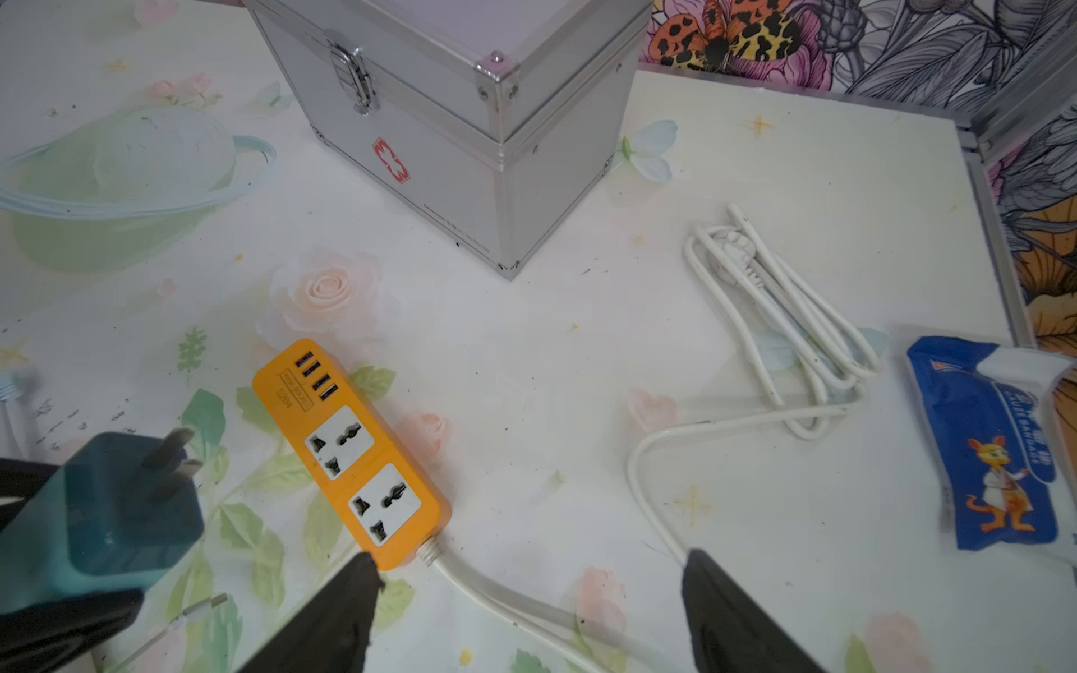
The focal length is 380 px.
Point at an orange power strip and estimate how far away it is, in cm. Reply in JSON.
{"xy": [390, 506], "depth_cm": 23.2}
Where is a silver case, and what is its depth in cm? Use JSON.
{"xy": [499, 192], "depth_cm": 24.4}
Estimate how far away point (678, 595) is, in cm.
24.3
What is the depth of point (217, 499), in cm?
25.8
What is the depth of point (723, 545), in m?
0.254
